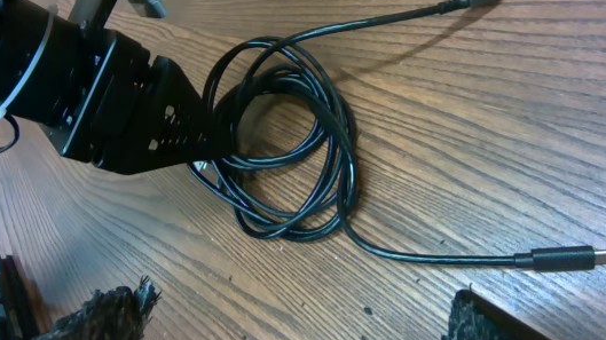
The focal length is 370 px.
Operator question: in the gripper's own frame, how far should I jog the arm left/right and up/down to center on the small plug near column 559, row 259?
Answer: Right: 11.6 centimetres / down: 3.3 centimetres
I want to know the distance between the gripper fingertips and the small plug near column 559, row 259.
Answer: About 13.5 centimetres
